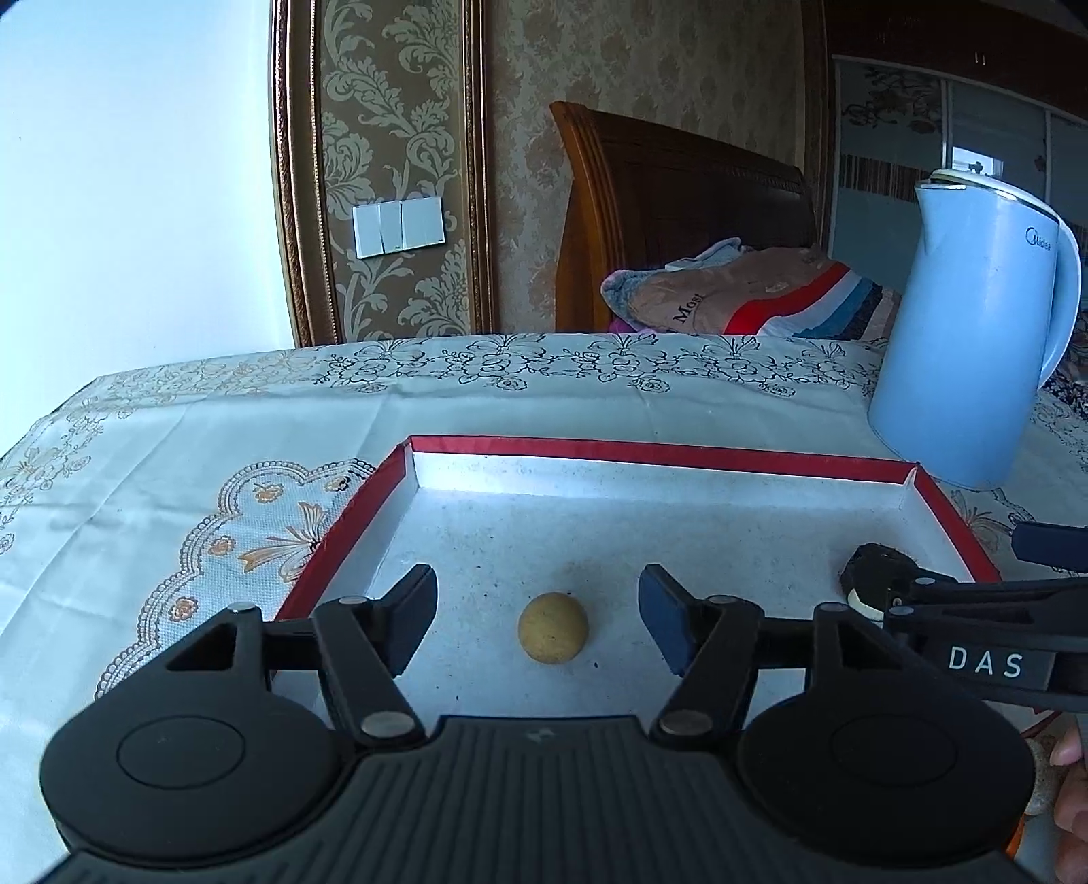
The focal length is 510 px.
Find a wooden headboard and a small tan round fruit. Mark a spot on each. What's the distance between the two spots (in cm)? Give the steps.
Wooden headboard: at (655, 194), depth ≈ 116.2 cm
Small tan round fruit: at (553, 627), depth ≈ 18.6 cm
Gap across the image ≈ 78.3 cm
Depth gap = 116.2 - 18.6 = 97.6 cm
Distance = sqrt(gap across the image^2 + depth gap^2) = sqrt(78.3^2 + 97.6^2) = 125.1 cm
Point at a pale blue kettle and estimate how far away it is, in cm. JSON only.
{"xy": [972, 403], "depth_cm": 27.1}
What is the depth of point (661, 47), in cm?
112.5
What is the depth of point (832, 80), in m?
2.274
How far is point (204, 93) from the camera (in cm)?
48.6
